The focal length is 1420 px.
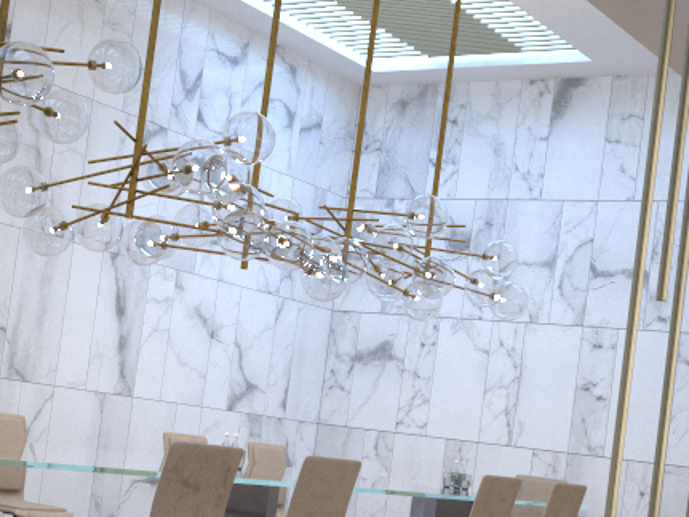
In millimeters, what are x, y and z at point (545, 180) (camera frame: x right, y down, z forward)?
(2032, -781, 14423)

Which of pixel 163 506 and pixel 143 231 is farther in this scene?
pixel 143 231

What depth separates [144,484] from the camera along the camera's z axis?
517 inches

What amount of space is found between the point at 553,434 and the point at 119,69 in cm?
777

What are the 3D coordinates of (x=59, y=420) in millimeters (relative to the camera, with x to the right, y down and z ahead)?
(-2468, 1400, 12230)

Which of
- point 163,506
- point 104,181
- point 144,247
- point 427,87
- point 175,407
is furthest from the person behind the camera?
point 427,87

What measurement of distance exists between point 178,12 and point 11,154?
6063 mm

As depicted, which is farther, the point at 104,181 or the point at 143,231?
the point at 104,181

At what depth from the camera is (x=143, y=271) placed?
13.1 m

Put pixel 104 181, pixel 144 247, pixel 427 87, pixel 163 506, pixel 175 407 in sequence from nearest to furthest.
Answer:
pixel 163 506, pixel 144 247, pixel 104 181, pixel 175 407, pixel 427 87

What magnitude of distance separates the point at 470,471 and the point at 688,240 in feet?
37.2

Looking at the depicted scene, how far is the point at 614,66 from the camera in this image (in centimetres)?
1389

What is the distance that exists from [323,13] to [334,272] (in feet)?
22.2

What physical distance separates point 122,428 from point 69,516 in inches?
167

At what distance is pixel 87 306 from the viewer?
40.9 ft

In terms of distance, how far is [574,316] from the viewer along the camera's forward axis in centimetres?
1396

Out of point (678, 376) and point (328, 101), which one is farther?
point (328, 101)

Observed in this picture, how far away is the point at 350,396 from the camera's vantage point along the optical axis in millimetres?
15256

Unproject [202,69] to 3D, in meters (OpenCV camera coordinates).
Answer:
(-1.35, -1.78, 13.69)

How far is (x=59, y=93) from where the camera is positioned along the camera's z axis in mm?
7530

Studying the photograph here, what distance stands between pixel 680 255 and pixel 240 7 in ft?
35.4

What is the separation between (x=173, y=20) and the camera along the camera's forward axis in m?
13.3

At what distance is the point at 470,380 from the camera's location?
14475 millimetres
